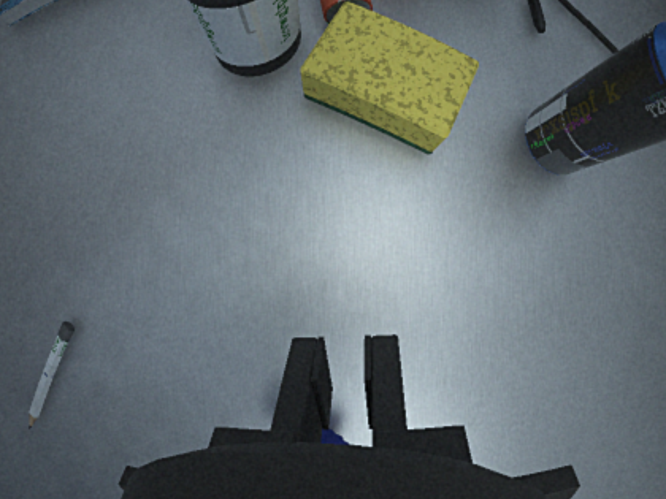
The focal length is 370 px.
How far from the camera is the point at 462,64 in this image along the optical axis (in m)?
0.187

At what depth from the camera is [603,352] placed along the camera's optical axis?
220mm

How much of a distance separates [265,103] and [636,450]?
1.388 feet

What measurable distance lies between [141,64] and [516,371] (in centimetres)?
34.5

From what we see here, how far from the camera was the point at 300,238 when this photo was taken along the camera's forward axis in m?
0.221

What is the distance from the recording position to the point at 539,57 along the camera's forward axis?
22.6cm

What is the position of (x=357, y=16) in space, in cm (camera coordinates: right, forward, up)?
(1.1, 18.7, 13.7)

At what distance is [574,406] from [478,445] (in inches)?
3.31

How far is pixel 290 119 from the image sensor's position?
0.223m

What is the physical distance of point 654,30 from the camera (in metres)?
0.095

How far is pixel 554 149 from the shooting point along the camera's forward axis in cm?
19.4

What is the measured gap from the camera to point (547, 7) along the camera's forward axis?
8.94 inches

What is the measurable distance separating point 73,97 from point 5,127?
0.086m

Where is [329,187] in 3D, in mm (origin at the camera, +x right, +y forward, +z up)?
(-3, 222, 37)
